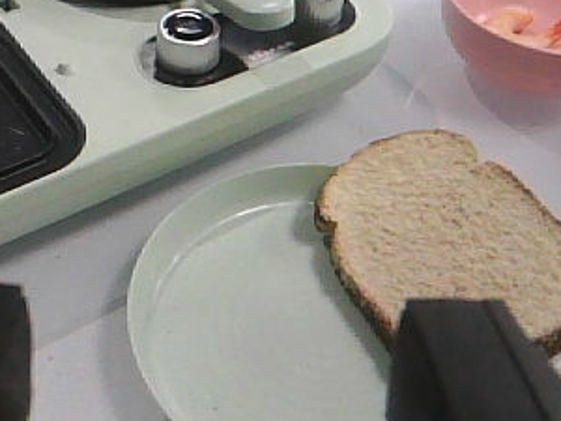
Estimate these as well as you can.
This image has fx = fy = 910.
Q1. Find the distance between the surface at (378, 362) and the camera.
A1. Around 17.2 inches.

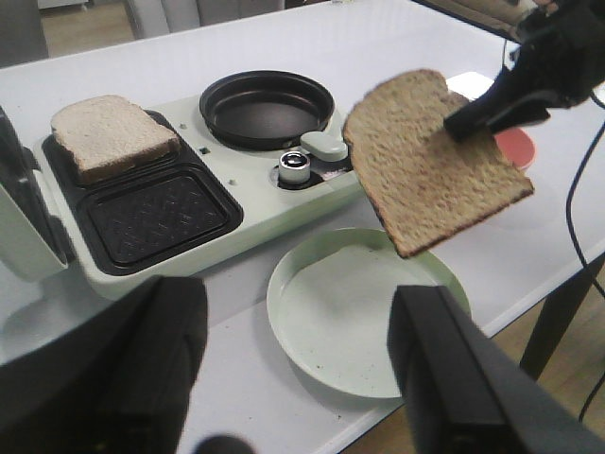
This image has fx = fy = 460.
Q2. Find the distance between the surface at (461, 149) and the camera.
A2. Around 13.6 inches.

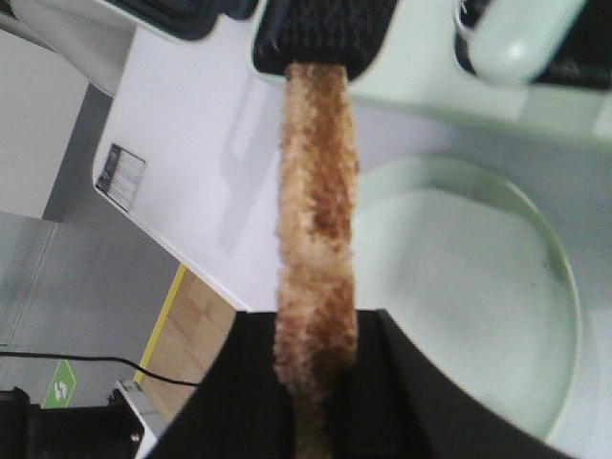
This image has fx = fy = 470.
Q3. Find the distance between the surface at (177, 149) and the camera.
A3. Around 22.2 inches.

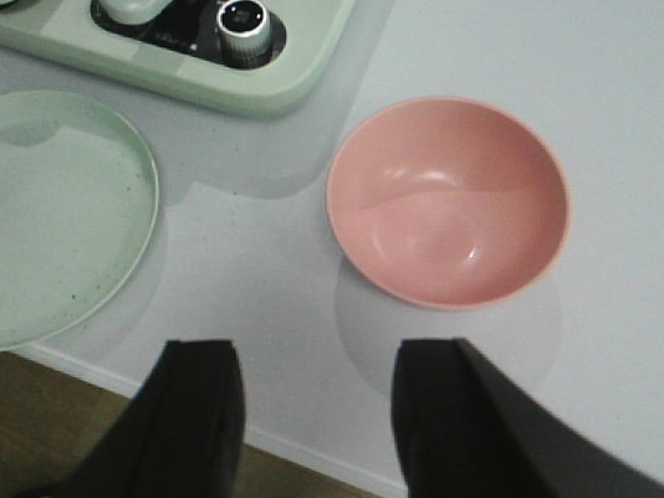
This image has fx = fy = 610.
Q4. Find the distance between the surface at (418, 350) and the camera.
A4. Around 4.5 inches.

